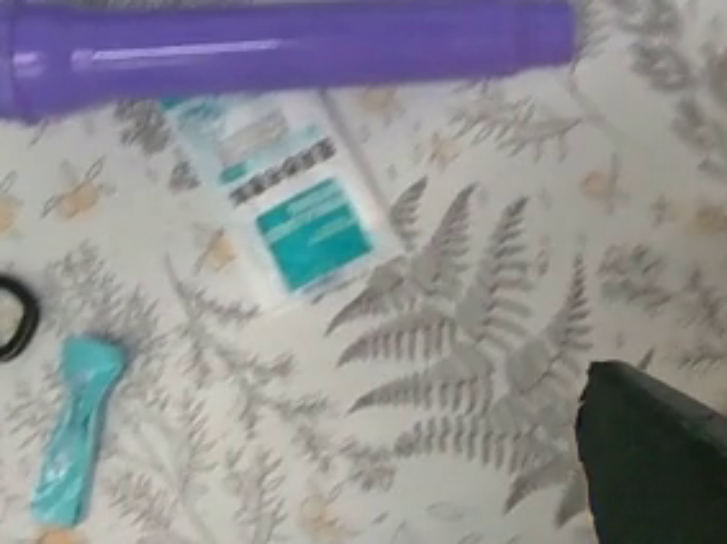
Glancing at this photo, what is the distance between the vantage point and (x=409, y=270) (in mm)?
422

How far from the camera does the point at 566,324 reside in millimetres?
417

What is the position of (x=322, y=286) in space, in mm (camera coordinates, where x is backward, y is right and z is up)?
(-423, -16, -5)

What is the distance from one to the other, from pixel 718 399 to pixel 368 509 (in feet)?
0.435

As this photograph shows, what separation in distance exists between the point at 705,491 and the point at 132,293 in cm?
34.2

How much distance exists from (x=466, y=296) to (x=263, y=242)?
3.11 inches

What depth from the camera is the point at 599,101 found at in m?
0.420

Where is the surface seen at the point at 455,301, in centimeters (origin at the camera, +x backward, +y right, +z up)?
(-42.0, 3.3, -1.1)

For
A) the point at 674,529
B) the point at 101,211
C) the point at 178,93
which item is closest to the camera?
the point at 674,529

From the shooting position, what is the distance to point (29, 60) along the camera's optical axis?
15.41 inches

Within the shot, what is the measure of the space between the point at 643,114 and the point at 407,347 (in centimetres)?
12.3

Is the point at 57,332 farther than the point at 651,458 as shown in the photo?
Yes

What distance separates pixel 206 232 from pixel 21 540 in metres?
0.141

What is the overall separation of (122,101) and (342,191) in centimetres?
9.0

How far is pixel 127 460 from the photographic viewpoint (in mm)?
427

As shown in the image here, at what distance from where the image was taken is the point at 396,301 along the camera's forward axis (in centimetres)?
42.2

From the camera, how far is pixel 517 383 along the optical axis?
0.417 m

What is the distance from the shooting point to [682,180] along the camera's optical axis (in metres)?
0.416

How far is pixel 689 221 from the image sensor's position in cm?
41.5

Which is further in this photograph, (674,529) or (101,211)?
(101,211)

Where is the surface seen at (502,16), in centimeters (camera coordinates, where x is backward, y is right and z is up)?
(-39.5, 4.8, 9.0)

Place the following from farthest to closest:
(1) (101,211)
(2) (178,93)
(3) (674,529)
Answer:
(1) (101,211), (2) (178,93), (3) (674,529)

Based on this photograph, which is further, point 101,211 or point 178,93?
point 101,211
